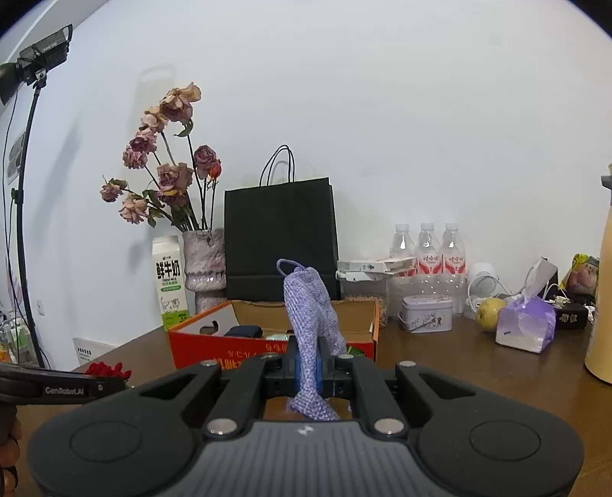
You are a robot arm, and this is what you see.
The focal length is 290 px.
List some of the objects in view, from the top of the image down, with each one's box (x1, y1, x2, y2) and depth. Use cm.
1. dried rose bouquet: [100, 83, 221, 232], 54.0 cm
2. red flower: [208, 159, 221, 180], 49.7 cm
3. black paper bag: [225, 178, 340, 301], 60.5 cm
4. plastic water bottle: [416, 223, 442, 274], 59.9 cm
5. plastic water bottle: [441, 223, 466, 274], 59.1 cm
6. plastic water bottle: [389, 224, 416, 276], 63.0 cm
7. stone flower vase: [183, 228, 226, 313], 63.0 cm
8. milk carton: [152, 236, 189, 330], 62.2 cm
9. white tin box: [398, 295, 453, 333], 53.5 cm
10. purple tissue pack: [496, 296, 556, 354], 36.6 cm
11. yellow fruit: [475, 298, 506, 331], 46.8 cm
12. red cardboard box: [168, 300, 380, 369], 39.7 cm
13. red flower: [85, 362, 132, 381], 19.7 cm

